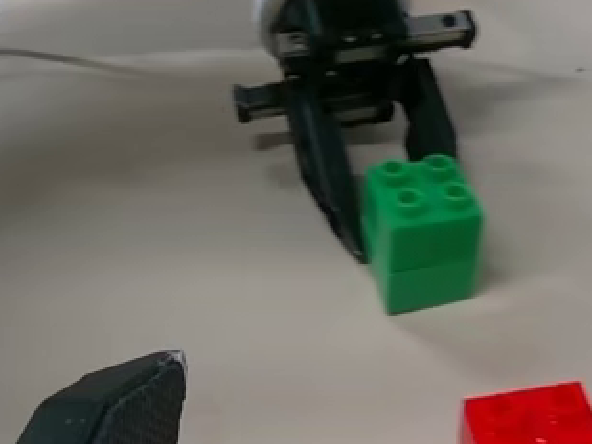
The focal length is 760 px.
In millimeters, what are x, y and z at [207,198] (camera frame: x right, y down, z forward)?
(-33, -9, 295)

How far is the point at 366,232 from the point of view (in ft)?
0.815

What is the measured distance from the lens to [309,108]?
278 mm

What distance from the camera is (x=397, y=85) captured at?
0.977 feet

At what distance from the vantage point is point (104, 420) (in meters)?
0.074

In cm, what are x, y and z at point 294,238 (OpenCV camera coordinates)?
(0.0, 0.6, 27.4)

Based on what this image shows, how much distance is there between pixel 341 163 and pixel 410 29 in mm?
56

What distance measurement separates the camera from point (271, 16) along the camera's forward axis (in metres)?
0.280

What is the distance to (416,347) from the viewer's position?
0.232 m

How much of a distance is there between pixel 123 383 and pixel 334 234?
0.613 ft

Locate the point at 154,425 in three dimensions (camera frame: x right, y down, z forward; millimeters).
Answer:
(-17, 24, 89)

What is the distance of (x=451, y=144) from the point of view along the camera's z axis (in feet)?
0.927

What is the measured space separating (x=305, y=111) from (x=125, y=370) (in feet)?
0.640

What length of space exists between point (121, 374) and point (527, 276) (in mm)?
186

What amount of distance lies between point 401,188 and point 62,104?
7.64 inches

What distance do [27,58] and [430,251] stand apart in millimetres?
248

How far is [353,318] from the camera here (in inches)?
9.59

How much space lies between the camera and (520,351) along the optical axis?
226 millimetres
